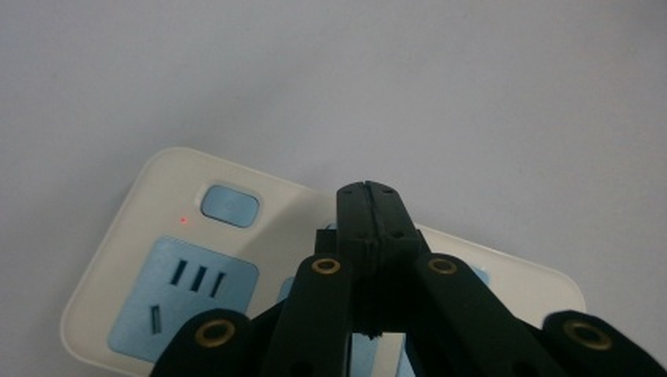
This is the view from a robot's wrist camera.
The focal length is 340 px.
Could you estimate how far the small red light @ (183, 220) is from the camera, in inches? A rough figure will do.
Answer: The depth is 4 inches.
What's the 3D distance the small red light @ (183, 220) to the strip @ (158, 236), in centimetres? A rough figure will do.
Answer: 1 centimetre or so.
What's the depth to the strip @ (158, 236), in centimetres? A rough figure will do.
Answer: Depth: 11 centimetres.
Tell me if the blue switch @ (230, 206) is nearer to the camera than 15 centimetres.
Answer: yes
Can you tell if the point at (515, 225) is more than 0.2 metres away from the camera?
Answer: no
